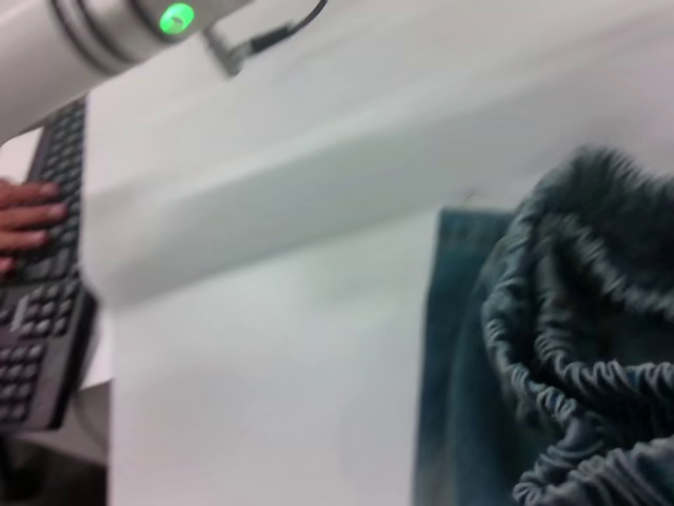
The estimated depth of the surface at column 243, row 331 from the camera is 334 mm.
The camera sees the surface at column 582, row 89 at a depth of 338 mm.
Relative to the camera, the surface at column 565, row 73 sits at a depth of 346 mm.
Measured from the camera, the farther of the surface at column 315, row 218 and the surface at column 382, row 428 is the surface at column 315, row 218.
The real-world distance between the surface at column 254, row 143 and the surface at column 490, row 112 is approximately 144 mm.
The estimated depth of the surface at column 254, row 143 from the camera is 397 mm.
